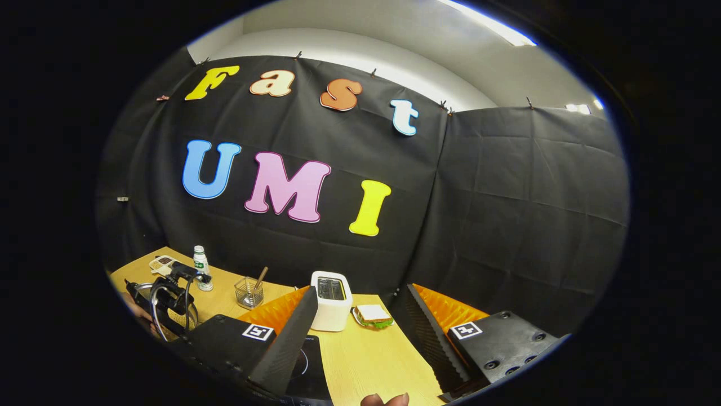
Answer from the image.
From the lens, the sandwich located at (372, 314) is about 52.3 centimetres away.
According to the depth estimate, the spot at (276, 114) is 76.6 centimetres from the camera.
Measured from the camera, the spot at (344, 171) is 91.1 centimetres away.
